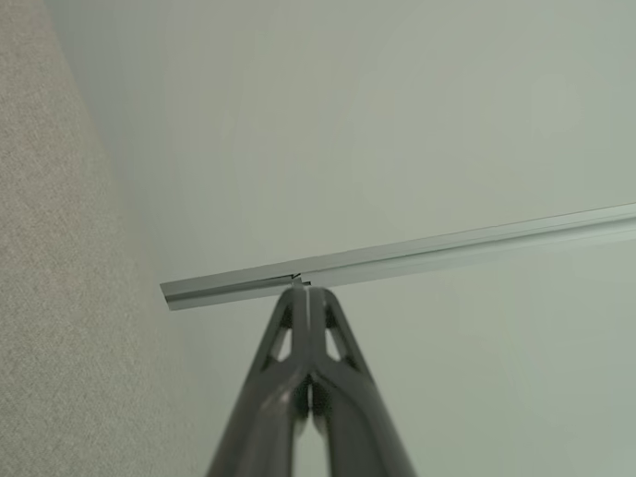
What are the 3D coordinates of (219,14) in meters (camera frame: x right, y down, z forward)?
(-0.118, -0.266, 0.534)

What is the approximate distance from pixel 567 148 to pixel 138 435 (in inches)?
23.52

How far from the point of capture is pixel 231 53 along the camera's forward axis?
553 millimetres

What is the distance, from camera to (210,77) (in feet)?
1.850

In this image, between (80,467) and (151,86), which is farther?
(151,86)

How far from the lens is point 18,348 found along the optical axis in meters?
0.225

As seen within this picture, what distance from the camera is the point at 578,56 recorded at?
1.785ft

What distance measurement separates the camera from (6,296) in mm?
223

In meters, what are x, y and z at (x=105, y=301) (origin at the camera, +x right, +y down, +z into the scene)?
(-0.152, 0.045, 0.322)

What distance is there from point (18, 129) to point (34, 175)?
28 millimetres

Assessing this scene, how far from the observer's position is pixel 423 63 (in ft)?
1.841

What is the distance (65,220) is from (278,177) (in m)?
0.356

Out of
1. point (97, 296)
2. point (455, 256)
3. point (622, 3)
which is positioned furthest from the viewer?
point (455, 256)

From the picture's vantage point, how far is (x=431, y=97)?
1.901ft

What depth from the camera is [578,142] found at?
1.960 feet

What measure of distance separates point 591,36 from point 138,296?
1.888 feet

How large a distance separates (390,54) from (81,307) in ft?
1.474

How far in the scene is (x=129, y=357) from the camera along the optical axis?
13.51 inches

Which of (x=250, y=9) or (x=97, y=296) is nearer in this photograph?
(x=97, y=296)

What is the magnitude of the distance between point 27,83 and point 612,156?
0.663m

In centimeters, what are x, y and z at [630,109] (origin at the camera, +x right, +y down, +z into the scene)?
(39.6, -16.5, 57.3)

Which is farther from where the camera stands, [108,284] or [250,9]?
[250,9]

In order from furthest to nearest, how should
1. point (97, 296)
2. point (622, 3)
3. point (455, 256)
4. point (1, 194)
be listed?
point (455, 256) > point (622, 3) > point (97, 296) > point (1, 194)
